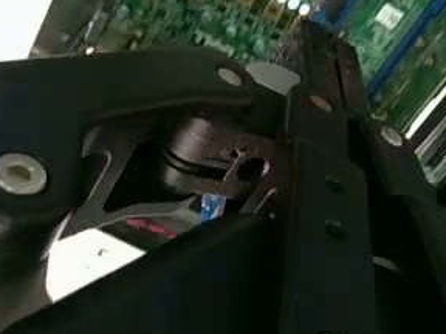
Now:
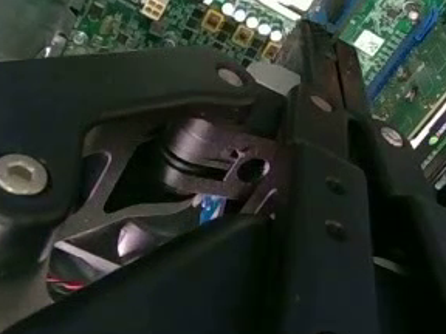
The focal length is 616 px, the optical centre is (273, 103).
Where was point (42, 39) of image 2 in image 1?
[86, 14]
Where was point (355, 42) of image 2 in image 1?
[376, 17]
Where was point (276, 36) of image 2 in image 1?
[303, 11]
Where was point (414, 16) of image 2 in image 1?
out of view
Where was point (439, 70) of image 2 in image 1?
out of view
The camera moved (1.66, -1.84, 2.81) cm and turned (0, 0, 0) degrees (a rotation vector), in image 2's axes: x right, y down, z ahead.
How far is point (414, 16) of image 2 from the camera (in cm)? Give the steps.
In image 1: out of view, so can't triangulate
Estimated depth ≈ 32.7 cm
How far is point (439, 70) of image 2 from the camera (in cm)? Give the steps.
In image 1: out of view, so can't triangulate
Estimated depth ≈ 28.6 cm
